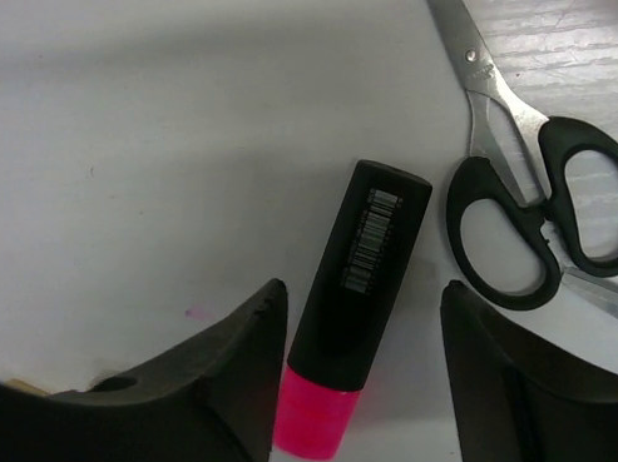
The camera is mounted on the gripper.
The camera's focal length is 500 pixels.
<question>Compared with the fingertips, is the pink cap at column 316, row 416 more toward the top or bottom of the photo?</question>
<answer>The pink cap at column 316, row 416 is nearer the bottom of the photo than the fingertips.</answer>
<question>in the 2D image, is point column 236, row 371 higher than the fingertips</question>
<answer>No.</answer>
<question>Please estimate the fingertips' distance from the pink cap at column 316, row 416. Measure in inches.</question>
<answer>The fingertips are 1.9 inches from the pink cap at column 316, row 416.</answer>
